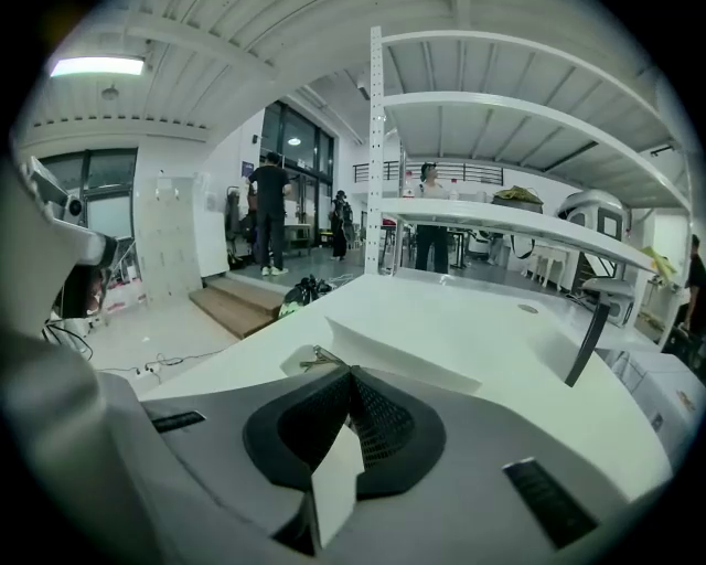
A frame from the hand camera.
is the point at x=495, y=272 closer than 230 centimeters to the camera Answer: nope
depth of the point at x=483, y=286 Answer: roughly 83.2 centimeters
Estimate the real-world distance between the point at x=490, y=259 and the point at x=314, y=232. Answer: roughly 539.4 centimeters
